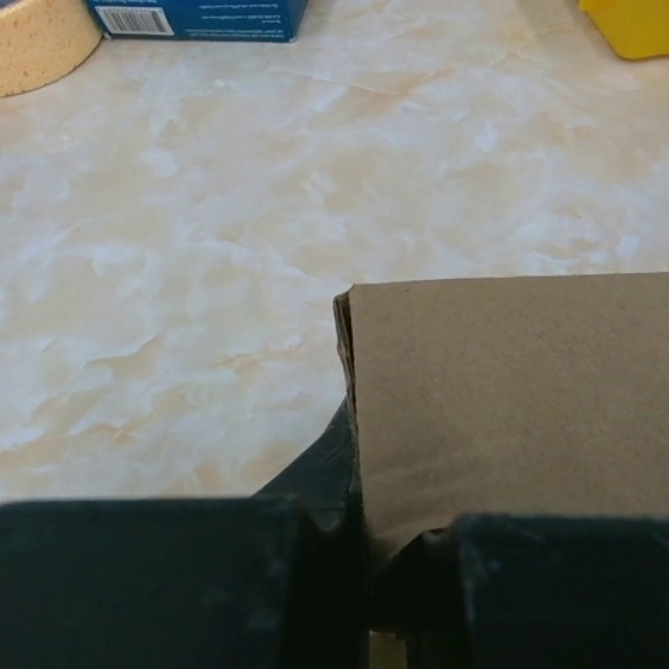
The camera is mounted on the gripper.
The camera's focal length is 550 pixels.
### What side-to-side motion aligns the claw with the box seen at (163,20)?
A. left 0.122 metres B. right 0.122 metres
A.

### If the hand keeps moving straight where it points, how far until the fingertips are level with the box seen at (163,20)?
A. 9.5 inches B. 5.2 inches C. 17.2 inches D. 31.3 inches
A.

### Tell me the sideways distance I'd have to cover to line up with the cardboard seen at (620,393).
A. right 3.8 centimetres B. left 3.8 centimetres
A.

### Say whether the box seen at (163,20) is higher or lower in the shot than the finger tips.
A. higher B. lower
A.

